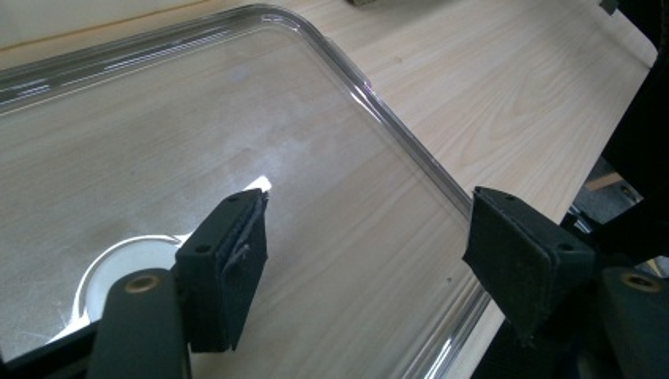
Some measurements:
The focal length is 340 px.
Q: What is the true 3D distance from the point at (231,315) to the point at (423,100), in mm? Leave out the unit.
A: 193
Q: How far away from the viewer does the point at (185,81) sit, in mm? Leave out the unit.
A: 163
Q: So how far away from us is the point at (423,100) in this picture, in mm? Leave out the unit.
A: 223
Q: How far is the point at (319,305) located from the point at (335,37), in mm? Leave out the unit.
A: 163
